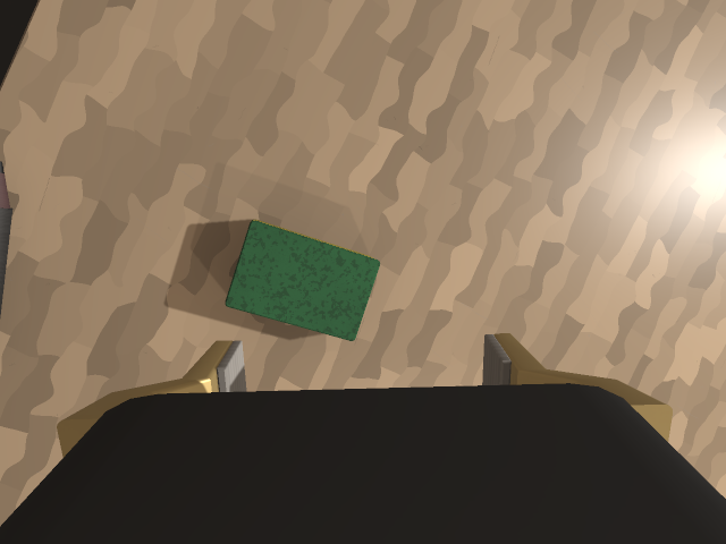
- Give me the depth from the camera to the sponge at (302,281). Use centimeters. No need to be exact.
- In this image, the depth of the sponge at (302,281) is roughly 34 centimeters.
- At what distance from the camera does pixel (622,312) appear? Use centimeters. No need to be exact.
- Pixel (622,312) has a depth from the camera of 43 centimeters.
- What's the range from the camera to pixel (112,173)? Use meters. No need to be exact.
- In this image, the depth of pixel (112,173) is roughly 0.34 meters.
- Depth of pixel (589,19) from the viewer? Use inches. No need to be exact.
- Pixel (589,19) sits 15 inches from the camera.
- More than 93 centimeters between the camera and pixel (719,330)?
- No.
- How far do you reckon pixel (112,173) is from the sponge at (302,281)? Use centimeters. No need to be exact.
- Going straight from pixel (112,173) to the sponge at (302,281) covers 15 centimeters.
